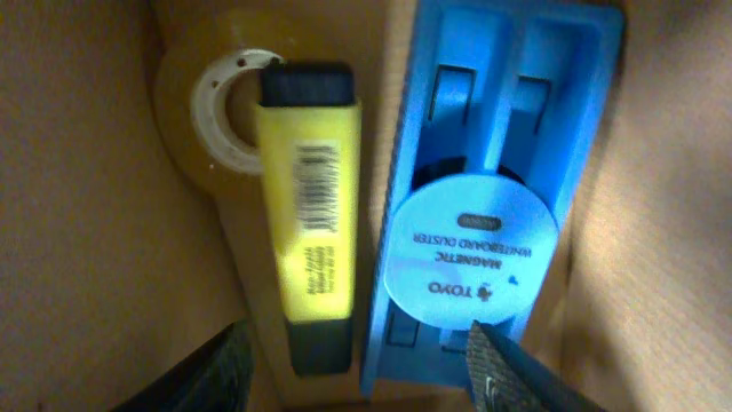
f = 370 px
finger alignment to the yellow highlighter at (309,110): 1.2 cm left and 5.6 cm up
side offset from the gripper to the tape roll at (232,45): 3.6 cm left
Vertical fingertip aim correction toward the tape roll at (232,45) (wrist cam): up
